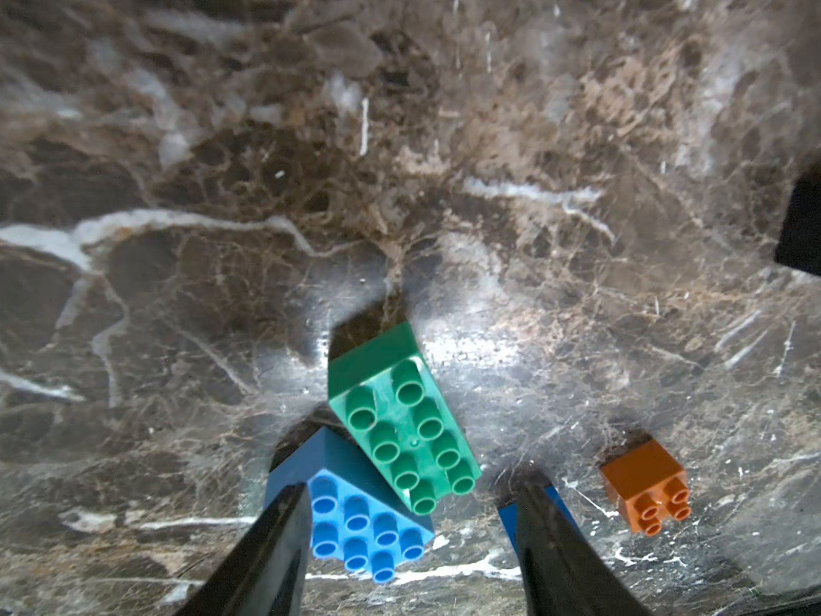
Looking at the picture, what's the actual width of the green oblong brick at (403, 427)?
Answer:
30 millimetres
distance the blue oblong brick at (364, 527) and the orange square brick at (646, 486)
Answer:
137 millimetres
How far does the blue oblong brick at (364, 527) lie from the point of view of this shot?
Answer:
125 millimetres
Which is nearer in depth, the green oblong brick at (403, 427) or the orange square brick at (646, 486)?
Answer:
the green oblong brick
